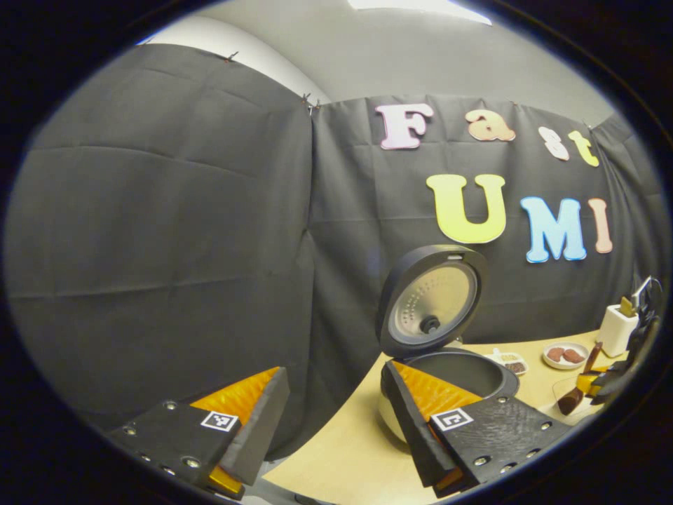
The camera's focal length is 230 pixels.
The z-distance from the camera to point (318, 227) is 1024 millimetres.
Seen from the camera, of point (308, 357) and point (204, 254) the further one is point (308, 357).
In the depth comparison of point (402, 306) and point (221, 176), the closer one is point (402, 306).
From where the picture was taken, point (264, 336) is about 736 millimetres away.
